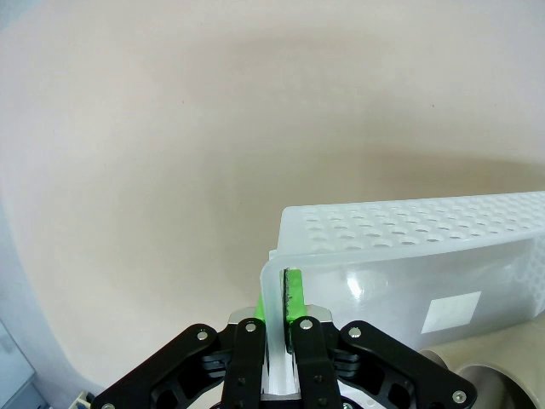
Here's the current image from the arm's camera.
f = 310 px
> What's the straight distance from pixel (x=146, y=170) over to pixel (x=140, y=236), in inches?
2.7 inches.
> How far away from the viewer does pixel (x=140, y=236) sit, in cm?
28.0 centimeters.
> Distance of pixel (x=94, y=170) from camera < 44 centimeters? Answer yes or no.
Yes.
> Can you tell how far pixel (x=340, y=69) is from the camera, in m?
0.193 meters.
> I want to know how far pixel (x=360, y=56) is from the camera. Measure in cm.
18.7 centimeters.
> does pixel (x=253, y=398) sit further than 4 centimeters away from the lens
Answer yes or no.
Yes.
